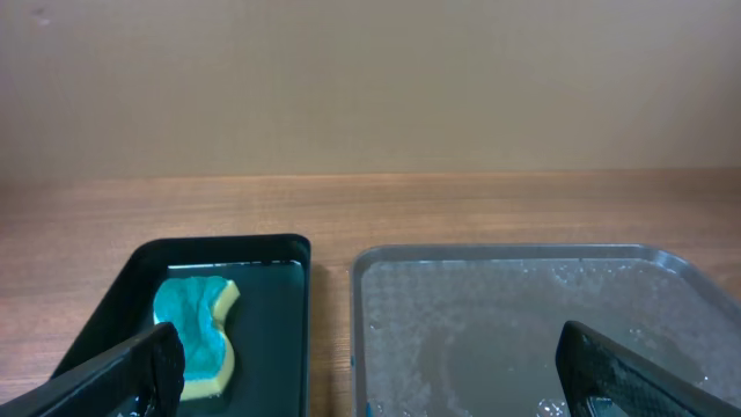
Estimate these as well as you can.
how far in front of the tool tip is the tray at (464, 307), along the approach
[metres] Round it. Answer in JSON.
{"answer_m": 0.24}
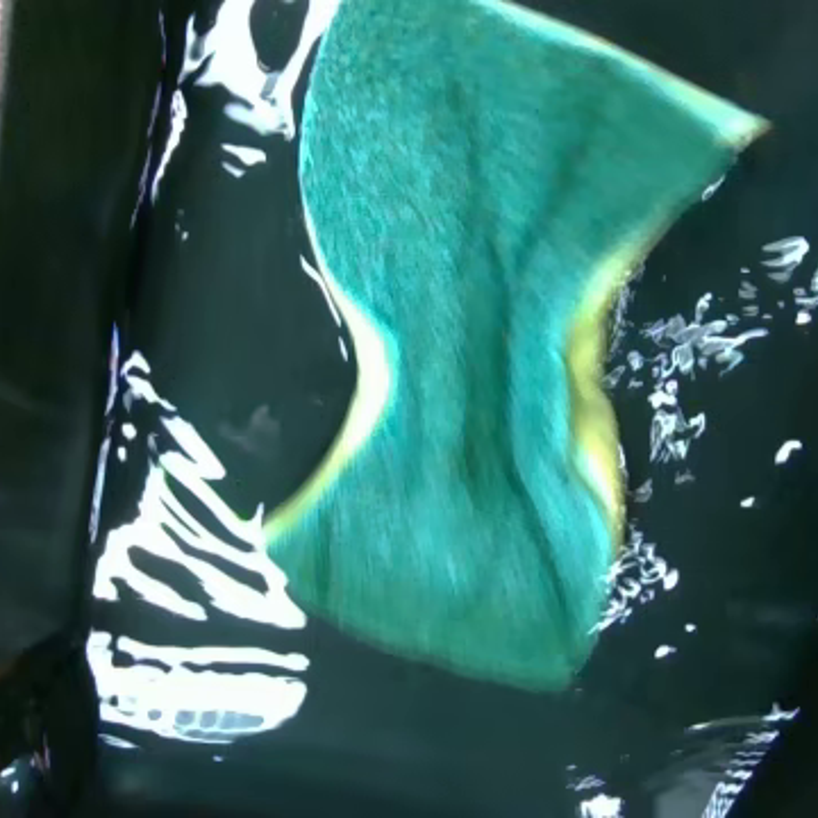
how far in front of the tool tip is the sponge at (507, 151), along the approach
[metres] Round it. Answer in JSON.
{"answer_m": 0.05}
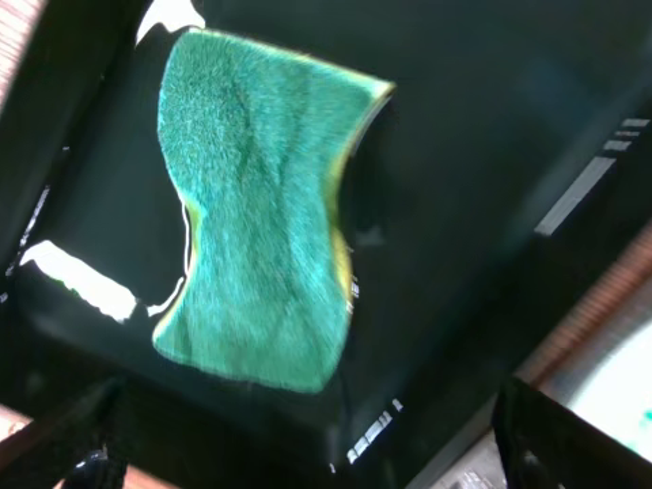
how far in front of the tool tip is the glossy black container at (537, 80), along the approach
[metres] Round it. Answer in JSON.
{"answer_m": 0.10}
